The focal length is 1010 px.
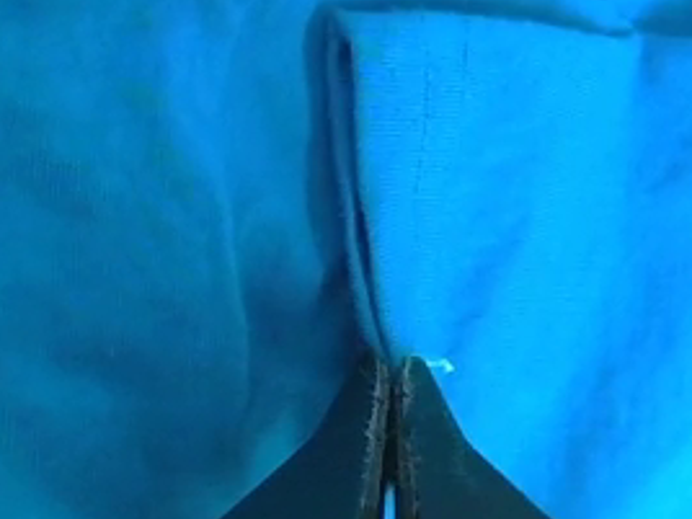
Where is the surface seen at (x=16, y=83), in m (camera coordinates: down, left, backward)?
(-0.019, 0.036, -0.112)

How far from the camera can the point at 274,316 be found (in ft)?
0.477

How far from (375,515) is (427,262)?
6.8 centimetres

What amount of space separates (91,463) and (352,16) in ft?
0.223

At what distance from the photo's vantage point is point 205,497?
14.1cm

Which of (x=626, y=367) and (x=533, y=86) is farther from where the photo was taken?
(x=626, y=367)

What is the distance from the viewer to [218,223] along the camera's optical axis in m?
0.133

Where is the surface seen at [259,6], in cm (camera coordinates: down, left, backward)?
(-3.2, 1.1, -12.9)

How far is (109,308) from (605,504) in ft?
0.384

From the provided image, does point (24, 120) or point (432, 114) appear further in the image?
point (432, 114)

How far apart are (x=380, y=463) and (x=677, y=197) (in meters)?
0.102

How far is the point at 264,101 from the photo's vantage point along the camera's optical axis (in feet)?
0.443

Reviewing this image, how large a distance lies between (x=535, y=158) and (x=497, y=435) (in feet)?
0.165

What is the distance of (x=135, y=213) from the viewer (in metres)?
0.125

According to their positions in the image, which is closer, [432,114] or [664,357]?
[432,114]

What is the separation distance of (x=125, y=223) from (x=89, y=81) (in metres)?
0.018

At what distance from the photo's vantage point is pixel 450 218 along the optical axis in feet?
0.510

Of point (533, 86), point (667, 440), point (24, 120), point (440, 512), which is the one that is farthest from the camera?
point (667, 440)

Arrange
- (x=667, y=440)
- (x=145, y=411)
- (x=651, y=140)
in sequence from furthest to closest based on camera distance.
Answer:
1. (x=667, y=440)
2. (x=651, y=140)
3. (x=145, y=411)

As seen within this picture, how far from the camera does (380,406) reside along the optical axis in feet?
0.412

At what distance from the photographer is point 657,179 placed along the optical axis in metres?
0.182

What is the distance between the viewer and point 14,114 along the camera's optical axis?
0.371ft

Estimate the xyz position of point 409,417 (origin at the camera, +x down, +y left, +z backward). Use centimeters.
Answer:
(1.9, -0.8, -12.1)
